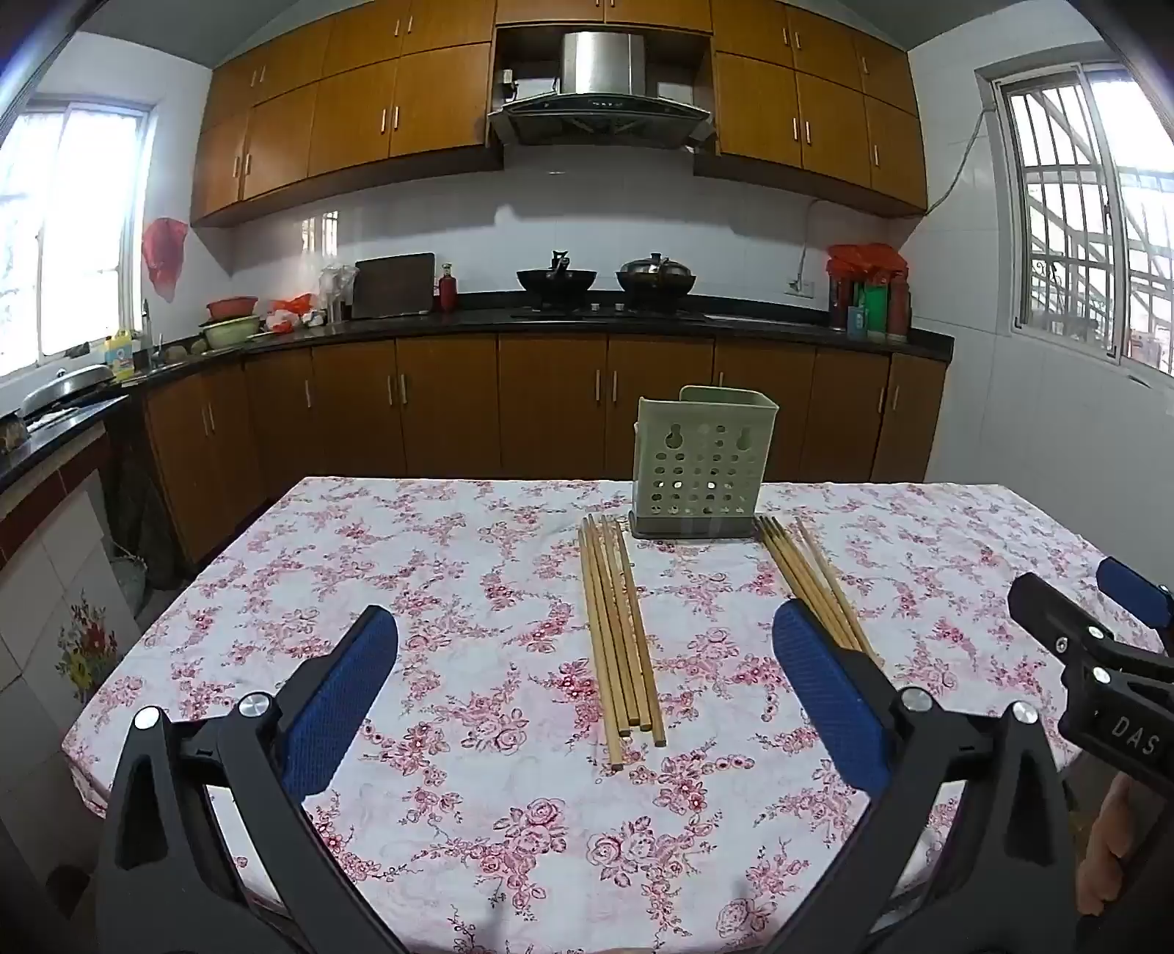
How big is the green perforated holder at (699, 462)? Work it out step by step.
True span ≈ 15.7 cm
Edges: (700, 539), (708, 388)
Span in the image = √((708 - 700)² + (539 - 388)²) = 151 px
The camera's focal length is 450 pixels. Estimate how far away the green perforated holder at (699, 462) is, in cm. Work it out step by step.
Distance from the camera = focal length · true span / span in the image = 450 · 15.7 / 151 = 46.8 cm
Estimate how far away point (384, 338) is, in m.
1.479
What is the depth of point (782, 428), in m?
1.643
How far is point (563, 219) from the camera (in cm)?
184.2
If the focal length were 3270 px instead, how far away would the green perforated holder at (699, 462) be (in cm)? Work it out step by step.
Distance from the camera = focal length · true span / span in the image = 3270 · 15.7 / 151 = 340.0 cm
